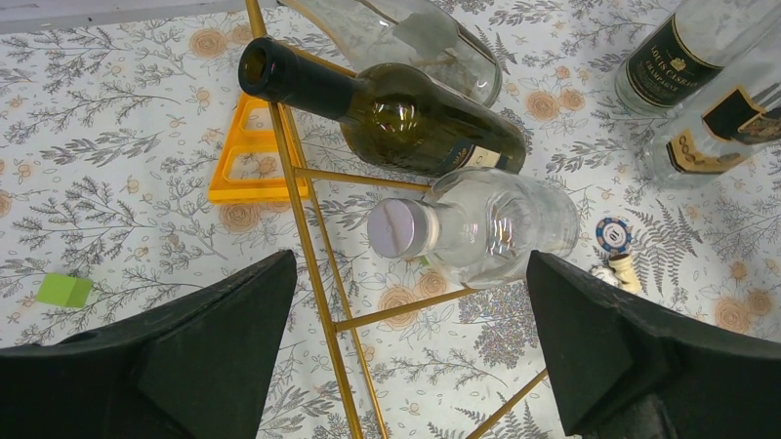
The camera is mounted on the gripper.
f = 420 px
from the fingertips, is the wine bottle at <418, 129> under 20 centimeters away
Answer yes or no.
yes
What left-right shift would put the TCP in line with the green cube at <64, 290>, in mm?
left: 299 millimeters
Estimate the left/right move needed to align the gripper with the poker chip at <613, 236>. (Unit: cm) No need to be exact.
right: 22 centimeters
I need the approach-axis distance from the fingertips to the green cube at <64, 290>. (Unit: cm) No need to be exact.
9 centimeters
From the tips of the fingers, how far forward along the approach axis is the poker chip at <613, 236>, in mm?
193 millimeters
